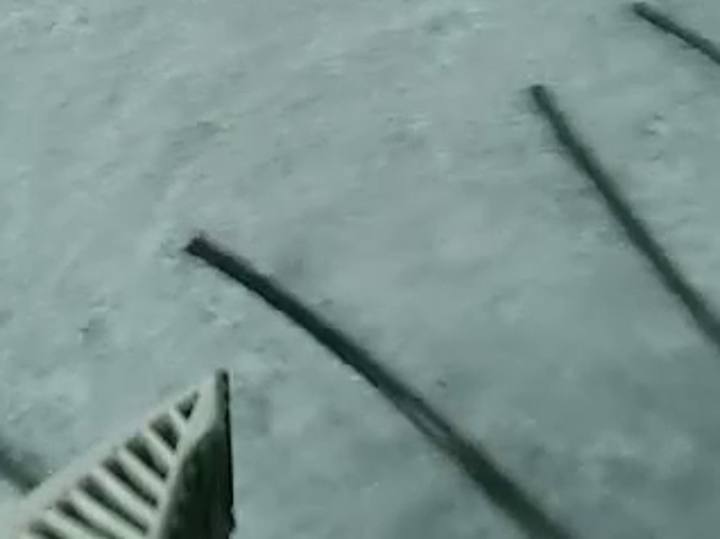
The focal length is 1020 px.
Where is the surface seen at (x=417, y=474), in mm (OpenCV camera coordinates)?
(12, 43, 216)

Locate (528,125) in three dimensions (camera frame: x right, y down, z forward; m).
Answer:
(0.041, -0.035, 0.251)

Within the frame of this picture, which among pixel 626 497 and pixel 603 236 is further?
pixel 603 236

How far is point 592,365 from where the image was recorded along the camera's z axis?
0.22 metres

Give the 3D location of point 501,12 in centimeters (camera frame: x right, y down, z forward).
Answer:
(3.7, -6.8, 26.8)

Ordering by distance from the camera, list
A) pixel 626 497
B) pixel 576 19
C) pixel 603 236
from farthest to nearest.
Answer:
pixel 576 19 > pixel 603 236 > pixel 626 497

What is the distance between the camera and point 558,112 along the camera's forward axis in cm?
25.1

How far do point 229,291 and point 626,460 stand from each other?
9.5 cm

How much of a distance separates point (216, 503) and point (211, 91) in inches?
6.79

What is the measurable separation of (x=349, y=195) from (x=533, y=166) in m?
0.04

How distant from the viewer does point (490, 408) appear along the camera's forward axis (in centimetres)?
22.1

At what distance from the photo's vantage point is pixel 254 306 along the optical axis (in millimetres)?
238

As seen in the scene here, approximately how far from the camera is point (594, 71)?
0.26 m

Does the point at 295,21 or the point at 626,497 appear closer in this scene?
the point at 626,497

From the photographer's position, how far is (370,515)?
0.21 m

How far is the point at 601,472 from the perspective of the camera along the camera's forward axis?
21.2cm

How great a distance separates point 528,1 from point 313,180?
76 millimetres

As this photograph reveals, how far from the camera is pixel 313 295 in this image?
0.24 m

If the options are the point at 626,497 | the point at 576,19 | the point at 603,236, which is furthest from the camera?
the point at 576,19

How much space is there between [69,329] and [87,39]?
0.09 meters

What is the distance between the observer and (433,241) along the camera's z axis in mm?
240
